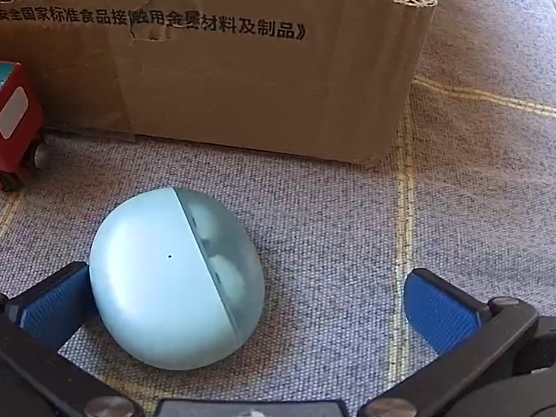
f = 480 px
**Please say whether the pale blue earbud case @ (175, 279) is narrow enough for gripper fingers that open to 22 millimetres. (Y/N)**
N

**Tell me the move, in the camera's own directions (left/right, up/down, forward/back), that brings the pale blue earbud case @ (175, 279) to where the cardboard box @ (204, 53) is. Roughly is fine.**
Right: 7 millimetres, up: 65 millimetres, forward: 15 millimetres

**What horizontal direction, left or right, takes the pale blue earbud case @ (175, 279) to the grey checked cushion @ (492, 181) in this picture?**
Right

